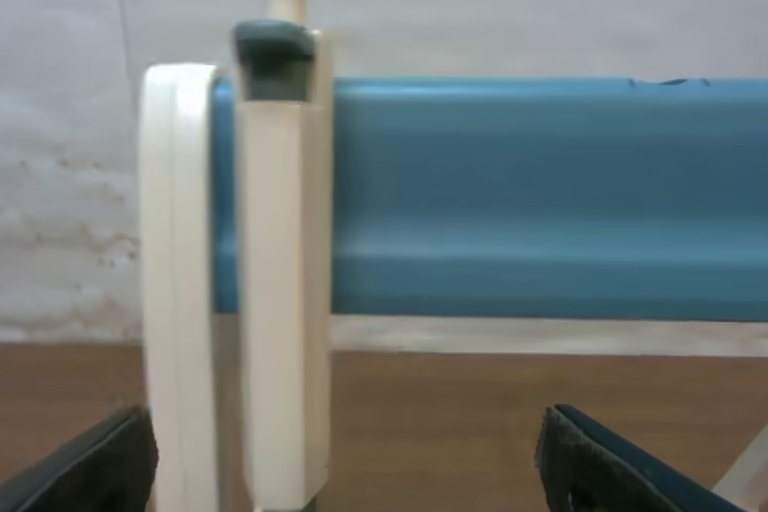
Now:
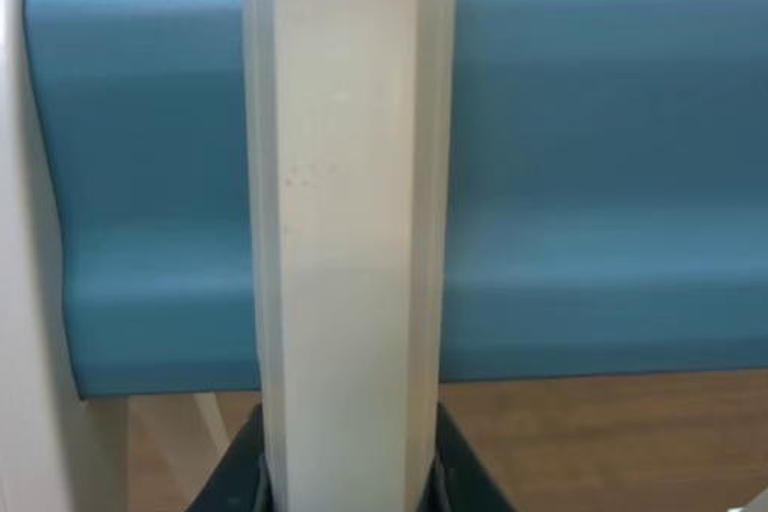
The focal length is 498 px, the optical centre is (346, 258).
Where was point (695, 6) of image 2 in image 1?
[579, 103]
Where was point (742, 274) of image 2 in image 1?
[611, 252]
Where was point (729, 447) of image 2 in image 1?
[715, 450]
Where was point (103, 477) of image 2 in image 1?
[231, 355]
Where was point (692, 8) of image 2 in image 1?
[578, 104]
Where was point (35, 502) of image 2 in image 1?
[201, 356]
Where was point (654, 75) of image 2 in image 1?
[557, 138]
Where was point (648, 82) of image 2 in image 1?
[554, 142]
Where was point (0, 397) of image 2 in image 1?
[192, 293]
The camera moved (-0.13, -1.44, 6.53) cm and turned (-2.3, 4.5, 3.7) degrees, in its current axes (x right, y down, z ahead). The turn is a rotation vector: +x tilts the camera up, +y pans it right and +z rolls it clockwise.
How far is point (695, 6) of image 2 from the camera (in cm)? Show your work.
Match in image 1: (579, 103)
Lens distortion: small
Without the rotation = (579, 103) rotated by (2.3, -4.5, -3.7) degrees = (525, 73)
Shift in x = 525 - 695 = -170 px
Pixels from centre = 525 - 346 = 179 px
Depth = (focal length · move right - pixels from centre · move ahead) / shift = (498 · (-0.13) - 179 · 6.53) / (-170) = (-64.74 - 1168.87) / (-170) = -1233.61 / (-170) = 7.3 cm
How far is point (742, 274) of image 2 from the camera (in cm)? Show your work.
Match in image 1: (611, 252)
Lens distortion: small
Without the rotation = (611, 252) rotated by (2.3, -4.5, -3.7) degrees = (562, 217)
Shift in x = 562 - 742 = -180 px
Pixels from centre = 562 - 346 = 216 px
Depth = (focal length · move right - pixels from centre · move ahead) / shift = (498 · (-0.13) - 216 · 6.53) / (-180) = (-64.74 - 1410.48) / (-180) = -1475.22 / (-180) = 8.2 cm
